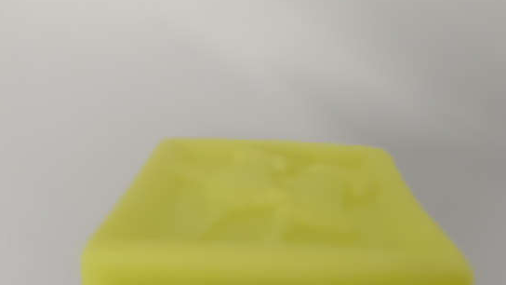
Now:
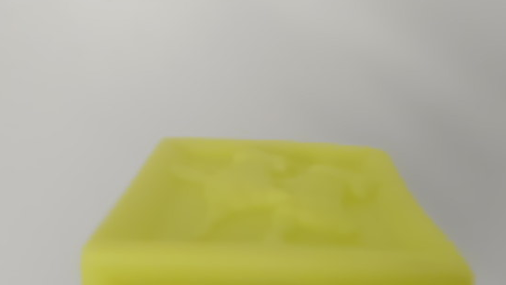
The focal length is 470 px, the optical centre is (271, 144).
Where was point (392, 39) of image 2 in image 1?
[471, 57]
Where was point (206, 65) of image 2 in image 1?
[168, 99]
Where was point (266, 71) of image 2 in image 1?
[264, 108]
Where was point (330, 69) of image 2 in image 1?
[368, 105]
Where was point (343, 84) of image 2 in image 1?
[388, 128]
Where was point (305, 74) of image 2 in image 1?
[327, 112]
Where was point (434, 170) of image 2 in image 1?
out of view
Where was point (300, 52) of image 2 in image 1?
[320, 78]
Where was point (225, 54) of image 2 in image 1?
[198, 82]
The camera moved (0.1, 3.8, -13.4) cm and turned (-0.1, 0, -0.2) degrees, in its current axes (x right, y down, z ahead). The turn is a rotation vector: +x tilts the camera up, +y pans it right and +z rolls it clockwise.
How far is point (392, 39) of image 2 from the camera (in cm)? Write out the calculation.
Match in image 1: (471, 57)
Lens distortion: small
With the camera's turn undone = (471, 57) rotated by (0.1, 0, 0.2) degrees = (471, 57)
Parallax in x = 471 − 392 = 79 px
Pixels from centre = 471 − 271 = 200 px
Depth = (focal length × move right − pixels from centre × move ahead) / parallax = (470 × 0.1 − 200 × (-13.4)) / 79 = (47 − (-2680)) / 79 = 2727 / 79 = 34.5 cm
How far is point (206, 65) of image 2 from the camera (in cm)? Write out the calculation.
Match in image 1: (168, 99)
Lens distortion: small
With the camera's turn undone = (168, 99) rotated by (0.1, 0, 0.2) degrees = (168, 98)
Parallax in x = 168 − 206 = -38 px
Pixels from centre = 168 − 271 = -103 px
Depth = (focal length × move right − pixels from centre × move ahead) / parallax = (470 × 0.1 − (-103) × (-13.4)) / (-38) = (47 − 1380.2) / (-38) = -1333.2 / (-38) = 35.1 cm
